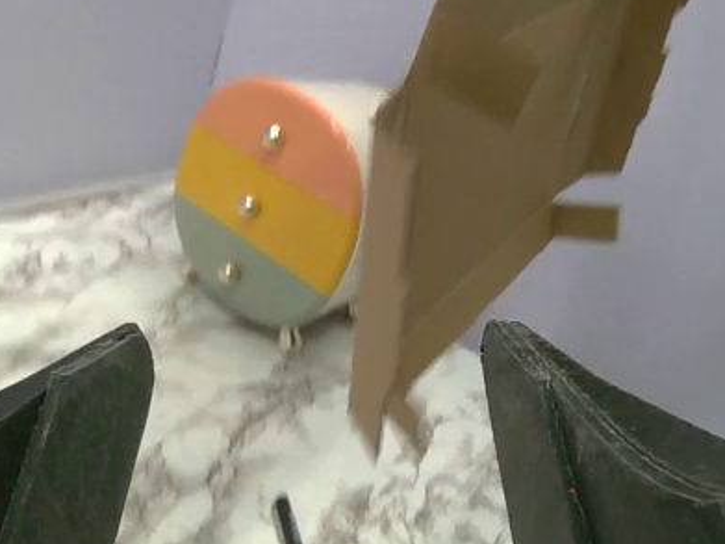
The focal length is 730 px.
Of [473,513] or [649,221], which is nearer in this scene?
[473,513]

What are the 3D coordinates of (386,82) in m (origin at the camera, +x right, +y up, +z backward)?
(0.030, 0.236, -0.899)

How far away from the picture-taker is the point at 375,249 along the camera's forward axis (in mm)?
251

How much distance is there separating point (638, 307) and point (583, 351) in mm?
87

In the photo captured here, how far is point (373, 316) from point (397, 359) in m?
0.02

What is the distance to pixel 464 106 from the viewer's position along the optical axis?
0.27 meters

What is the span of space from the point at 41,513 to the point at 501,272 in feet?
1.05

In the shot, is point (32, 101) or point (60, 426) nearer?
point (60, 426)

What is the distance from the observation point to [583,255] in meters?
0.83

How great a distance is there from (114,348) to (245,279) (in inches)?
24.15

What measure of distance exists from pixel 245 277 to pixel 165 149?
14.70 inches

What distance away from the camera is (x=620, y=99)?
17.13 inches

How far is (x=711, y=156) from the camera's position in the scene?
0.74 m

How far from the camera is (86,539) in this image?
4.35 inches

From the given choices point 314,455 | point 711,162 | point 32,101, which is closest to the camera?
point 314,455

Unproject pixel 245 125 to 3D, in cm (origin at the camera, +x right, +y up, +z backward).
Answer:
(-11.2, 14.1, -69.4)

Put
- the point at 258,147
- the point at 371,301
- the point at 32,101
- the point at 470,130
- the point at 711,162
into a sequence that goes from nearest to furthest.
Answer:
1. the point at 371,301
2. the point at 470,130
3. the point at 258,147
4. the point at 711,162
5. the point at 32,101

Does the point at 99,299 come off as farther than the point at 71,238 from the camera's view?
No

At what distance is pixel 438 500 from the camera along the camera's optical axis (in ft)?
2.11

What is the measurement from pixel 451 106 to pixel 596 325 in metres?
0.64

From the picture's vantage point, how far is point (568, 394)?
4.03 inches

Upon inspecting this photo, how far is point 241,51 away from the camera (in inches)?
39.20

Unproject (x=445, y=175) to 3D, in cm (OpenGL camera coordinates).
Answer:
(3.3, 3.8, -28.5)
